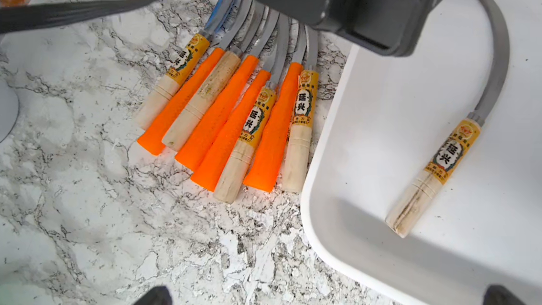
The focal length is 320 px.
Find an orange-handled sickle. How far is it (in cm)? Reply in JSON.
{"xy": [269, 156], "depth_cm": 35.0}
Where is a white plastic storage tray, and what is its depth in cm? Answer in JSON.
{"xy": [537, 219], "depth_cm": 30.1}
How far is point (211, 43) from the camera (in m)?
0.424
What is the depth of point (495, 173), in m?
0.318
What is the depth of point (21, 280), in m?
0.369
